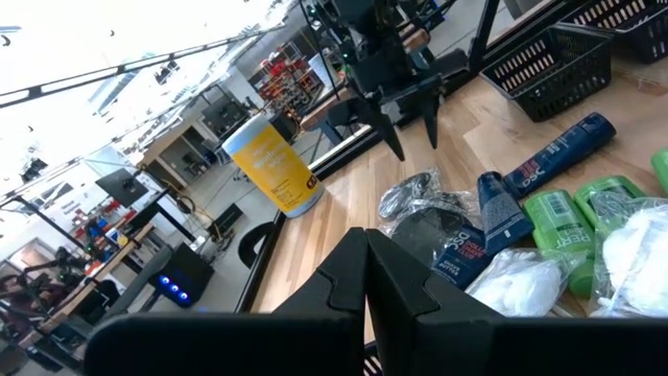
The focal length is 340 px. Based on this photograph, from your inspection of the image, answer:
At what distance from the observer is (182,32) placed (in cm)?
487.1

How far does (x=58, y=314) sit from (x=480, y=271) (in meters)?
3.629

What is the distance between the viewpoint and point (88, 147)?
452.3cm

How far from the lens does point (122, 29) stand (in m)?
4.369

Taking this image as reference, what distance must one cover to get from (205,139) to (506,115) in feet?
17.672

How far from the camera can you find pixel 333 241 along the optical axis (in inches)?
21.27

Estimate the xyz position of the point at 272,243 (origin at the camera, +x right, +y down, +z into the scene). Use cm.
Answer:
(-13.0, 10.7, 69.1)

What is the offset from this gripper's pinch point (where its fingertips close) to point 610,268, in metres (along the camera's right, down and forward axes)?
(0.151, 0.027, 0.087)

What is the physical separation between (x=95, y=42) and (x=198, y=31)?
132.7 cm

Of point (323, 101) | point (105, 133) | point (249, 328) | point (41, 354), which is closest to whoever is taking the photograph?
point (249, 328)

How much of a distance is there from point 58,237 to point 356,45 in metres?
4.354

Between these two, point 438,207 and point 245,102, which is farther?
point 245,102

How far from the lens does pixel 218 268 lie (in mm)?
3890

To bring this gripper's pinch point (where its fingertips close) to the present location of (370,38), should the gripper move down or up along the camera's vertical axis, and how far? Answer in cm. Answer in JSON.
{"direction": "up", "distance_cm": 19.9}

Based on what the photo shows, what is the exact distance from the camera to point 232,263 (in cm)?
372.6

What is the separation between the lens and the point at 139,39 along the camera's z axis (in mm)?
4566

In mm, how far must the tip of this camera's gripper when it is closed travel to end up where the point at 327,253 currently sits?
424

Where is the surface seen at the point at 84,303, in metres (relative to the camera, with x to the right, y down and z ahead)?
(-2.264, 1.004, 3.000)

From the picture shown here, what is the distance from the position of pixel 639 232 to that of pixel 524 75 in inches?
15.83

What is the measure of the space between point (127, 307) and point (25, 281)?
0.917m

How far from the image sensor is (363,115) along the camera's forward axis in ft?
1.410

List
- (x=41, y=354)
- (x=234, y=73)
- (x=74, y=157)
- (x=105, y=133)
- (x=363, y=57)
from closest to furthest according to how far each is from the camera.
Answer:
(x=363, y=57) < (x=41, y=354) < (x=74, y=157) < (x=105, y=133) < (x=234, y=73)

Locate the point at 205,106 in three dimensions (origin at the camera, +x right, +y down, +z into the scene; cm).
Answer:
(-204.7, -133.0, 525.5)

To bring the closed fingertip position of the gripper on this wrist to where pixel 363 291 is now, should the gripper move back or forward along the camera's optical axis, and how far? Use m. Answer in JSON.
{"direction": "back", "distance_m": 0.042}

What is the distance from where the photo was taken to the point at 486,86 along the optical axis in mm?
613

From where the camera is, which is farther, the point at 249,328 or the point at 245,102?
the point at 245,102

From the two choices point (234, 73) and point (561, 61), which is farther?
point (234, 73)
